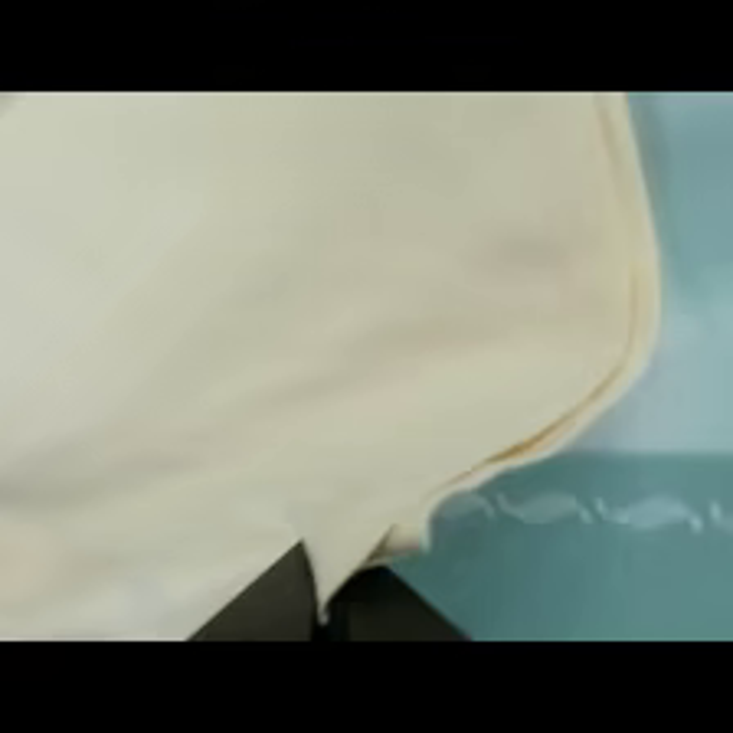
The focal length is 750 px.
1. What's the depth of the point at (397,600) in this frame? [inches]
Approx. 5.8 in.
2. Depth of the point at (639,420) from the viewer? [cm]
Approx. 23.4 cm.
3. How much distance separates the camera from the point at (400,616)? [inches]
Approx. 5.5 in.
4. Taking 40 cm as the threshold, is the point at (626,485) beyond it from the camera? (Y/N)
N.
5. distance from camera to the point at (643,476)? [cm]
Approx. 23.8 cm.
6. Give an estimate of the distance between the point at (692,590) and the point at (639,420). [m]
Approx. 0.058 m.
